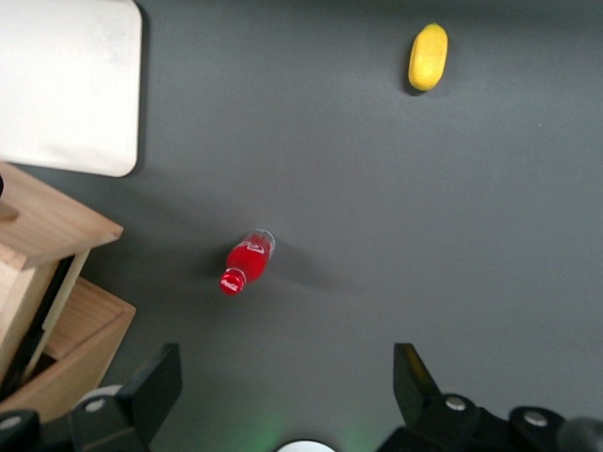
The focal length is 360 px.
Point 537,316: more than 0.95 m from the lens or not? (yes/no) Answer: no
